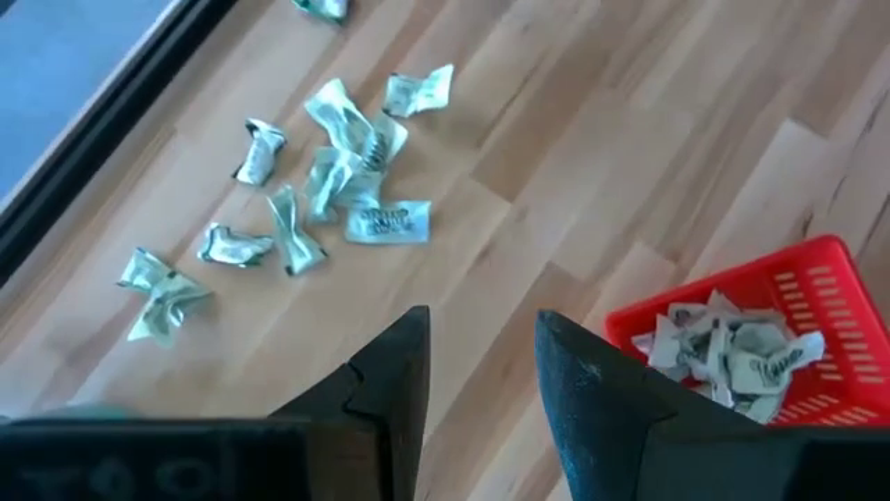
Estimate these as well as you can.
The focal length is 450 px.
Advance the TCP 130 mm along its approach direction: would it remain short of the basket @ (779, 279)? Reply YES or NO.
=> YES
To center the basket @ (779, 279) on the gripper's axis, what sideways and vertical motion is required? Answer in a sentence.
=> It's 216 mm to the right and 65 mm down.
